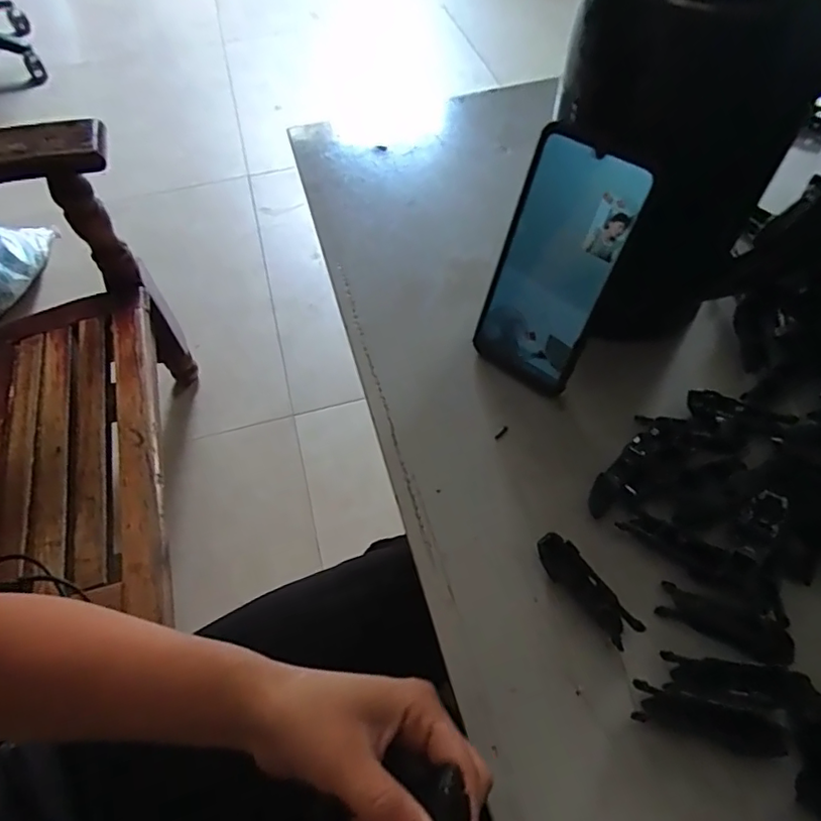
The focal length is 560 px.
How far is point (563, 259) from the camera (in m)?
0.371
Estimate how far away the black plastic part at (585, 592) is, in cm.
33.5
